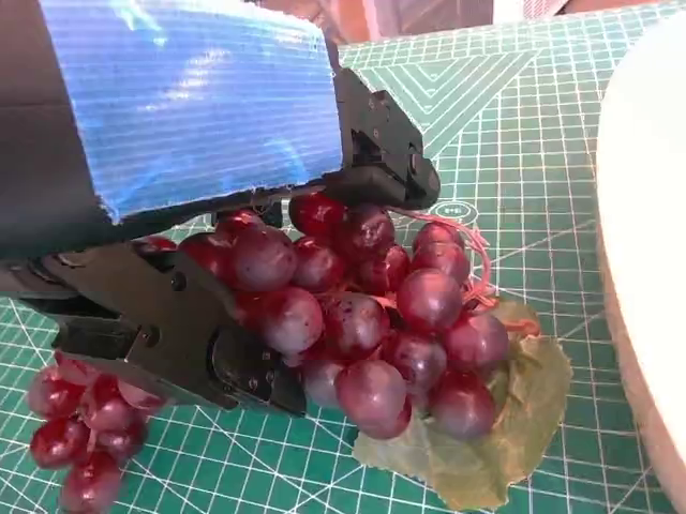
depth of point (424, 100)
about 250 mm
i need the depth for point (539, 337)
about 132 mm
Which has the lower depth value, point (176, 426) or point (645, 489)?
point (645, 489)
